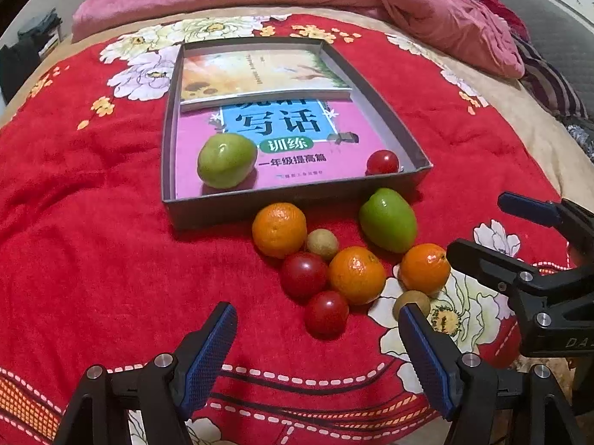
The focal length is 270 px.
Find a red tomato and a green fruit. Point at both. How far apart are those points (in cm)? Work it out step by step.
Red tomato: pixel (326, 311), depth ≈ 16.4 cm
Green fruit: pixel (386, 216), depth ≈ 19.9 cm
Difference across the image ≈ 7.8 cm
Depth difference = 19.9 − 16.4 = 3.5 cm
Straight-line distance = √(difference across the image² + depth difference²) = √(7.8² + 3.5²) = 8.5 cm
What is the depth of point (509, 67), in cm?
57.0
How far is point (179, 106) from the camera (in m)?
0.228
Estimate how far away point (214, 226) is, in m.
0.186
